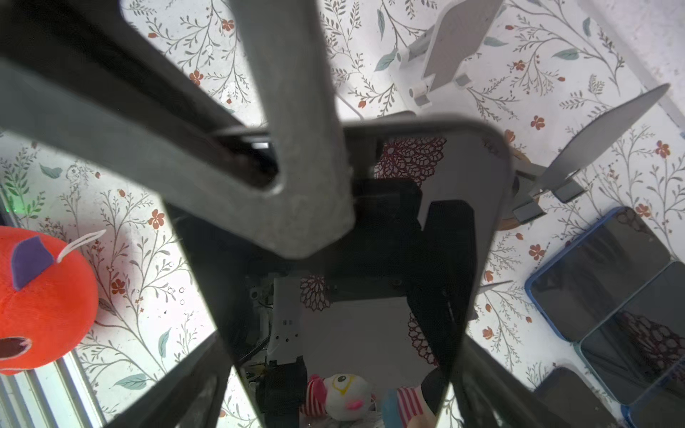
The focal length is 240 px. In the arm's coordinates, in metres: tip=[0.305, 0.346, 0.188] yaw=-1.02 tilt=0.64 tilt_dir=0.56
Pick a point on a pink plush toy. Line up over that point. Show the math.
Pink plush toy: pixel (339, 396)
Spot straight below the gripper: (337, 343)
Error right in the image ≈ 0.001 m
Error up in the image ≈ -0.014 m
Image right, in the arm's axes = (cos(yaw), sin(yaw)) = (cos(-1.02), sin(-1.02)) = (0.523, -0.852)
Image up, in the arm's axes = (-sin(yaw), cos(yaw)) = (0.852, 0.523)
Move = error right × image right + error up × image up = 0.001 × (0.523, -0.852) + (-0.014) × (0.852, 0.523) = (-0.011, -0.008) m
Goal = tip + move = (0.305, 0.346) + (-0.011, -0.008) = (0.294, 0.338) m
Distance to move = √((-0.011)² + (-0.008)²) = 0.014 m
Lined up already (within 0.02 m)? 0.014 < 0.02, so yes
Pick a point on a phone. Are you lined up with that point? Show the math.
Phone: pixel (610, 262)
Spot straight below the gripper: (337, 343)
Error right in the image ≈ 0.289 m
Error up in the image ≈ 0.020 m
Image right, in the arm's axes = (cos(yaw), sin(yaw)) = (cos(-1.02), sin(-1.02)) = (0.523, -0.852)
Image up, in the arm's axes = (-sin(yaw), cos(yaw)) = (0.852, 0.523)
Move = error right × image right + error up × image up = 0.289 × (0.523, -0.852) + 0.020 × (0.852, 0.523) = (0.168, -0.236) m
Goal = tip + move = (0.305, 0.346) + (0.168, -0.236) = (0.473, 0.110) m
Distance to move = √(0.168² + (-0.236)²) = 0.290 m
Lined up (within 0.02 m)? 0.290 ≥ 0.02, so no
